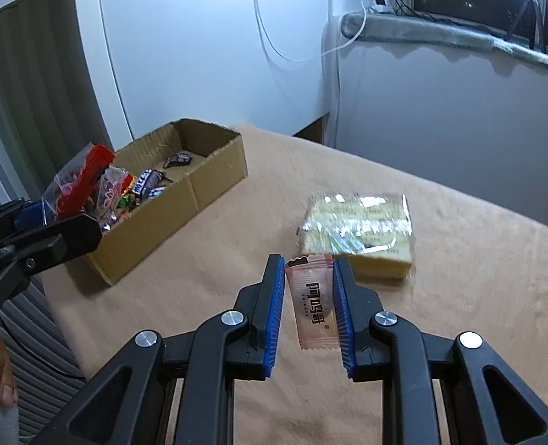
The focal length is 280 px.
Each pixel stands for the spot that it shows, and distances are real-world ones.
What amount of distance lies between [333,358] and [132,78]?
1.472ft

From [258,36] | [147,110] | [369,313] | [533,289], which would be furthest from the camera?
[258,36]

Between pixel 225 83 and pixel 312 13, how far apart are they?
338 mm

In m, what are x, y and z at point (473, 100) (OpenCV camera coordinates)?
(0.496, -0.298, 0.531)

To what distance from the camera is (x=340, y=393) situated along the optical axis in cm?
18.4

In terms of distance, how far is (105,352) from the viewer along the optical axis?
0.220m

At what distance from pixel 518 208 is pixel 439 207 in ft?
1.849

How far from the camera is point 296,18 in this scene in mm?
556

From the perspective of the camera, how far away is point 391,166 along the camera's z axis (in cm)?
81.6

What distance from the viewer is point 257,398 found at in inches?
7.42

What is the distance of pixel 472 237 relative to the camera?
26.9 centimetres

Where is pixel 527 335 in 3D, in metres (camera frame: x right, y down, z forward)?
(0.233, 0.118, 0.171)

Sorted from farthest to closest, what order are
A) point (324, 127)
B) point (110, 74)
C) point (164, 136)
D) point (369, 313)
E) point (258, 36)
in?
point (324, 127)
point (258, 36)
point (164, 136)
point (110, 74)
point (369, 313)

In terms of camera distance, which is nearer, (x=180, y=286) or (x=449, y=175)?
(x=180, y=286)

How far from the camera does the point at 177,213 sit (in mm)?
322

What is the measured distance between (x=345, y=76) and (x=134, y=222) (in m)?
0.728

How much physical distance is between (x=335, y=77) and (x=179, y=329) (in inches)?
30.94

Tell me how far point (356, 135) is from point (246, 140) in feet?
1.628

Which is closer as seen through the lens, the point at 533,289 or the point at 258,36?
the point at 533,289

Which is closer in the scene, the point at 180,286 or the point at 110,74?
the point at 180,286

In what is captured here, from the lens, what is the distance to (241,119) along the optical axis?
58.8 centimetres

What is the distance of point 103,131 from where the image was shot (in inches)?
14.46

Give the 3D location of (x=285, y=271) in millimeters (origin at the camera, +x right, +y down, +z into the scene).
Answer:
(5, 22, 124)
